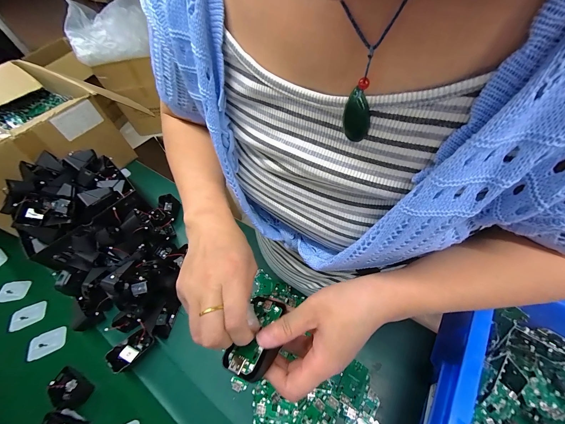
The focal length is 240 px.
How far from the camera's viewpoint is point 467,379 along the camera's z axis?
0.869 ft

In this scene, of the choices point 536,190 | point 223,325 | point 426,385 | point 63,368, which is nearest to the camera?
point 536,190

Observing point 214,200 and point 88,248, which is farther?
point 88,248

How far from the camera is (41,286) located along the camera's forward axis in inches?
21.98

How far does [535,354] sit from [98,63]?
7.875ft

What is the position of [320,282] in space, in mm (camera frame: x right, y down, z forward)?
(52, 96, 327)

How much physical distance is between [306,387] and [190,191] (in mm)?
212

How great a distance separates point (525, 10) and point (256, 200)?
0.214m

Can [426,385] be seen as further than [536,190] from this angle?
Yes

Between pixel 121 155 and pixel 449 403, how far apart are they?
0.908 meters

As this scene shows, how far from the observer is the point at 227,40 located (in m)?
0.170

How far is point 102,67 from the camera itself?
166.6 cm

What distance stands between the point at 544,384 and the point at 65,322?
0.810 meters

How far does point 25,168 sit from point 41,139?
0.077 meters

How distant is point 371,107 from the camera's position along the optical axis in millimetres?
140

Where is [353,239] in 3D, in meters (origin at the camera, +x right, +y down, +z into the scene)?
(0.061, 0.024, 0.204)

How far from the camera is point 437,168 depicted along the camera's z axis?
129 millimetres

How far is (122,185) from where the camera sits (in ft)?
1.962

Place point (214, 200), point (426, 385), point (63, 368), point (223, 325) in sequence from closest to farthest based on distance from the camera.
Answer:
point (223, 325) < point (214, 200) < point (426, 385) < point (63, 368)

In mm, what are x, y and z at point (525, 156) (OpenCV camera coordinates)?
(118, -27, 117)

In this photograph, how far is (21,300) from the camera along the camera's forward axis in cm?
54.4

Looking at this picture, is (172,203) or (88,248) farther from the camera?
(172,203)

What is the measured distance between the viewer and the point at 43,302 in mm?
531
